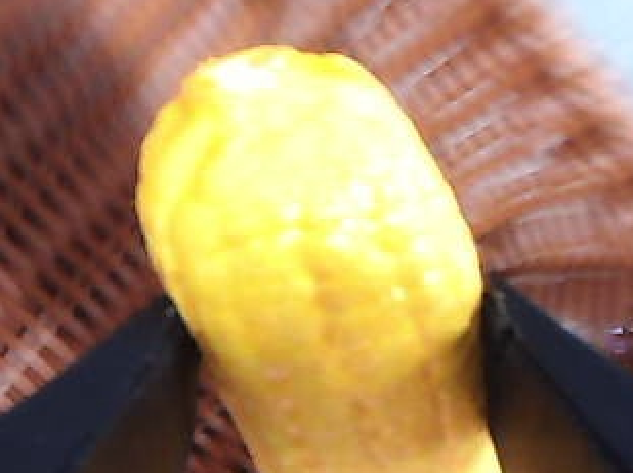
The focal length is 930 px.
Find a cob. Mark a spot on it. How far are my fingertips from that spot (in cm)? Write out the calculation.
Where the fingertips would meet: at (341, 310), depth ≈ 13.3 cm
Cob: at (316, 246), depth ≈ 11.5 cm
Ahead = object depth - fingertip depth = 11.5 - 13.3 = -1.8 cm
Right of the fingertips ≈ -0.3 cm
Down from the fingertips ≈ -1.1 cm
Straight-line distance = √(ahead² + right² + down²) = √((-1.8)² + (-0.3)² + (-1.1)²) = 2.1 cm
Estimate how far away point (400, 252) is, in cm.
11.9
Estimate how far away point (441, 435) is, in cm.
13.2
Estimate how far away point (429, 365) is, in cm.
12.7
